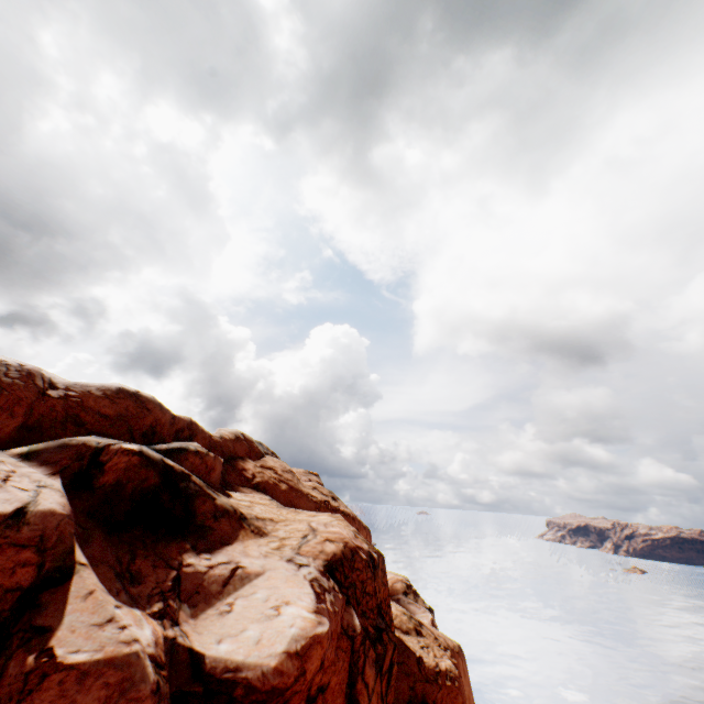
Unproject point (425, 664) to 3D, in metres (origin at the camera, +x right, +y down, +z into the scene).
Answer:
(4.71, 20.13, 22.64)

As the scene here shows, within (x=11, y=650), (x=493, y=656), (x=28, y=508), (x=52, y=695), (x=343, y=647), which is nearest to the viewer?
(x=52, y=695)

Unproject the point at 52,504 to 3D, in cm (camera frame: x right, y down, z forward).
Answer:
(-1131, 575, 1328)

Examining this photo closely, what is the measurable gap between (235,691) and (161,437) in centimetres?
1726

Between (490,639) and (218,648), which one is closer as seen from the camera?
(218,648)

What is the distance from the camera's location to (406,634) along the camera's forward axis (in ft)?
84.5

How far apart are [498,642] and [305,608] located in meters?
74.9

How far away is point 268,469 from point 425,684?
1965 centimetres

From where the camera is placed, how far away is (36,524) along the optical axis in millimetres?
12344

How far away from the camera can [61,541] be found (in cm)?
1253

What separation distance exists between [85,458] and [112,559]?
18.2 ft

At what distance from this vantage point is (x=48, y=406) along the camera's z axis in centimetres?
2027

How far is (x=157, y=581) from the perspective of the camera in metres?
14.2

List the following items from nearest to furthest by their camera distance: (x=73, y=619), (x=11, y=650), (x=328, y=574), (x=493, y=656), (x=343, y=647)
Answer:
(x=11, y=650), (x=73, y=619), (x=343, y=647), (x=328, y=574), (x=493, y=656)

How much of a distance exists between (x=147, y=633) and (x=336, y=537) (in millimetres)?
11474

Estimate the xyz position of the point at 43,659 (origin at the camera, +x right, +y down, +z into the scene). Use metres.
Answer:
(-8.40, 8.37, 9.58)

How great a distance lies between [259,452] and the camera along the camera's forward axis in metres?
35.9

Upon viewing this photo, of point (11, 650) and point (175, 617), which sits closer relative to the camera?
point (11, 650)

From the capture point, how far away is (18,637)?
1017cm

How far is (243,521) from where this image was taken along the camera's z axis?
68.0ft

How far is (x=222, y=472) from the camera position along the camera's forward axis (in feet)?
95.5

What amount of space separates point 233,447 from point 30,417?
51.5 ft

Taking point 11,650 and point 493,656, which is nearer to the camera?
point 11,650
